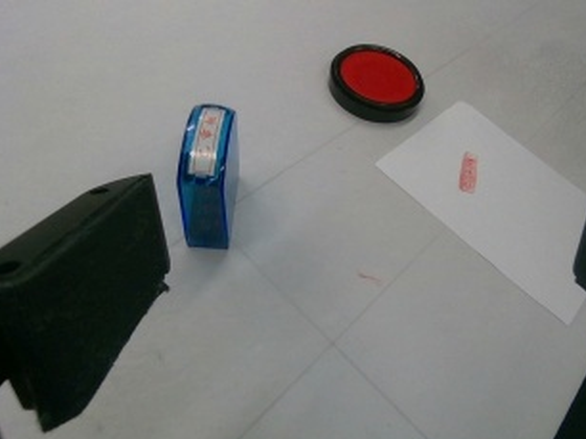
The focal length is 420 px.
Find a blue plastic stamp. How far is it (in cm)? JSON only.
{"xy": [209, 156], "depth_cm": 17.4}
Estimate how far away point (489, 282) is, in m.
0.239
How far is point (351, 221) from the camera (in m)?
0.241
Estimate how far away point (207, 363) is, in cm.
18.6
